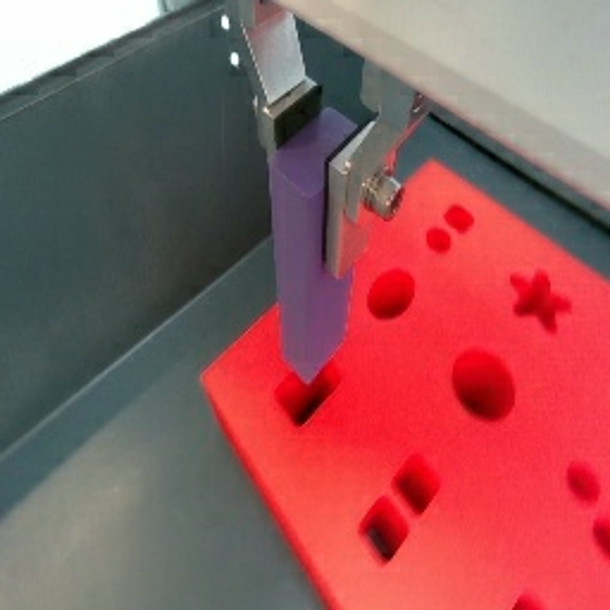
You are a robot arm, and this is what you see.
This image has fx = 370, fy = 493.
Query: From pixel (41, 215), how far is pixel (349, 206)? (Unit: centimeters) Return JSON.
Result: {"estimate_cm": 21.2}
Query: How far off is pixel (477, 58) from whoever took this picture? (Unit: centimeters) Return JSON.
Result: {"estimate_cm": 6.5}
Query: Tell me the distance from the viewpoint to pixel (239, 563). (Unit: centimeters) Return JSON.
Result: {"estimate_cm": 22.2}
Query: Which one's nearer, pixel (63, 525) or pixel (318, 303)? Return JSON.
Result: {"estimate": "pixel (318, 303)"}
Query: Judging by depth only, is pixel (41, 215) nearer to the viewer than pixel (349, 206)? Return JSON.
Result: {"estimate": false}
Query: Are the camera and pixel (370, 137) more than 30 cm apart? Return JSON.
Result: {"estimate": false}
